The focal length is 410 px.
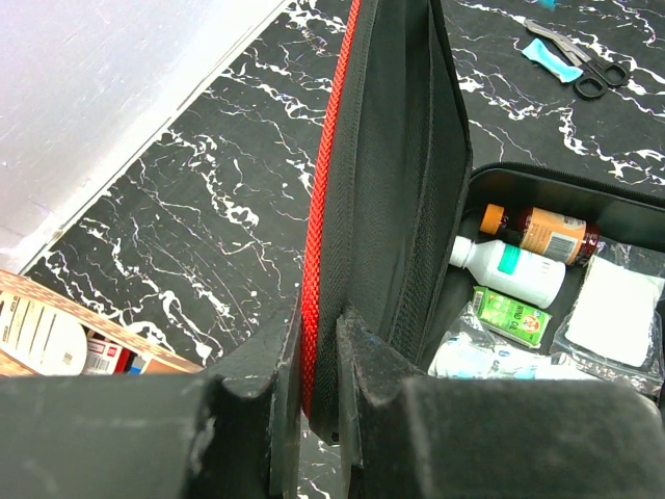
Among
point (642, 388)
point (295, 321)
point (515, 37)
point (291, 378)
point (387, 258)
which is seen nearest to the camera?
point (291, 378)

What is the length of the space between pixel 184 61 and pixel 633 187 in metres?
0.57

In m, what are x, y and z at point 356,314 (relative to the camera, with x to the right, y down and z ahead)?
(0.009, 0.018, 0.120)

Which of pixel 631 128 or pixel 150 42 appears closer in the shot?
pixel 631 128

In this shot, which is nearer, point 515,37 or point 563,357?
point 563,357

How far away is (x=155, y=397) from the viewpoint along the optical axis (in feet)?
0.11

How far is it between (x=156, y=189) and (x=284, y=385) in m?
0.50

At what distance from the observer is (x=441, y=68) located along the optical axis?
233 mm

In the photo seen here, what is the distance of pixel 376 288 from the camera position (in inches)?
6.55

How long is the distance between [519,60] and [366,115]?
460 millimetres

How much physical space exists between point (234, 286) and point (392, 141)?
318 millimetres

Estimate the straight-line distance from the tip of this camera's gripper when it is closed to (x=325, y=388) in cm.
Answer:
3.8

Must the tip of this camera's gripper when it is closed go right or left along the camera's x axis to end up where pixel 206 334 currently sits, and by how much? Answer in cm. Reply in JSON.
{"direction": "left", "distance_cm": 12.7}

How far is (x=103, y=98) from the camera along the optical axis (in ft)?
1.61

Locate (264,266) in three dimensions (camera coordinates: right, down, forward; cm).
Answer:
(-6.8, 1.6, 45.9)

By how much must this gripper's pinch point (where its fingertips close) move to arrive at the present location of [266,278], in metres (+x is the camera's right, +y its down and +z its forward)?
(-0.063, 0.010, 0.304)

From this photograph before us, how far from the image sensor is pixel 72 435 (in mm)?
31

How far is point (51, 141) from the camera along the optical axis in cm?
47.2

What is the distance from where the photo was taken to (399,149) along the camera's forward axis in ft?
0.62

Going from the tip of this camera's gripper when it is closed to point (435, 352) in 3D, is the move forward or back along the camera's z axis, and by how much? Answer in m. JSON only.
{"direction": "forward", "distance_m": 0.216}

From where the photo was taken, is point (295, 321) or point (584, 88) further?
point (584, 88)

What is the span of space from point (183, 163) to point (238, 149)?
0.07 meters

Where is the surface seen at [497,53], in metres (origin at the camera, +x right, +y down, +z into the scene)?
(0.219, -0.252, 0.512)

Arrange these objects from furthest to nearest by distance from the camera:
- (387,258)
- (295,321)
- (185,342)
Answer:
(185,342)
(387,258)
(295,321)

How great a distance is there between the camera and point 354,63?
143mm

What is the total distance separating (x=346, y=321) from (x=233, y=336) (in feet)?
1.14

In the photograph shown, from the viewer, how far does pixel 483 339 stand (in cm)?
37.2
